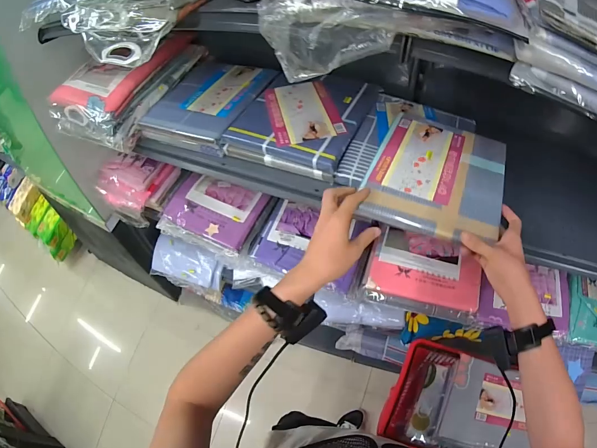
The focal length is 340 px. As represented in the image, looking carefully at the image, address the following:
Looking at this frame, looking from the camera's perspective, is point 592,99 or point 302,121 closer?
point 592,99

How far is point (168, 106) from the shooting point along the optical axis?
0.74 metres

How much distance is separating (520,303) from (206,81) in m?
0.82

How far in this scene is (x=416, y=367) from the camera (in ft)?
3.34

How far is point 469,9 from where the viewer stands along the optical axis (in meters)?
0.25

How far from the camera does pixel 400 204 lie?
52.1cm

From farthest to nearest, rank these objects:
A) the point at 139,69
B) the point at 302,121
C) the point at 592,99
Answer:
1. the point at 139,69
2. the point at 302,121
3. the point at 592,99

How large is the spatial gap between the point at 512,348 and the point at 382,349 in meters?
1.02

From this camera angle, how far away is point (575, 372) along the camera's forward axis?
0.79 meters

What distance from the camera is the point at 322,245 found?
0.47 meters

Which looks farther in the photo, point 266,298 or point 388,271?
point 388,271

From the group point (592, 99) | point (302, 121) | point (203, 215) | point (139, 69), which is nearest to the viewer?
point (592, 99)

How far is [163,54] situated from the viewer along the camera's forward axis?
2.535ft

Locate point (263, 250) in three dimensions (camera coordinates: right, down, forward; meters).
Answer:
(-0.091, 0.070, 0.891)

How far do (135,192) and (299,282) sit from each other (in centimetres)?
75.0

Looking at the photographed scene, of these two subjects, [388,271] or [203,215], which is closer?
[388,271]

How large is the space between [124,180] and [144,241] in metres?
0.41

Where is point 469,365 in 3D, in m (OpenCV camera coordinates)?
(0.428, 0.384, 0.767)

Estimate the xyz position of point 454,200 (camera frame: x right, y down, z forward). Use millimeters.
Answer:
(254, -37, 519)

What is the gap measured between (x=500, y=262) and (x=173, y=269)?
1216 mm

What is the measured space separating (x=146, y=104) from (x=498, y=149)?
0.81 meters

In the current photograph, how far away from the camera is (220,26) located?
1.399ft

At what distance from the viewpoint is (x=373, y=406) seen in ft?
4.64
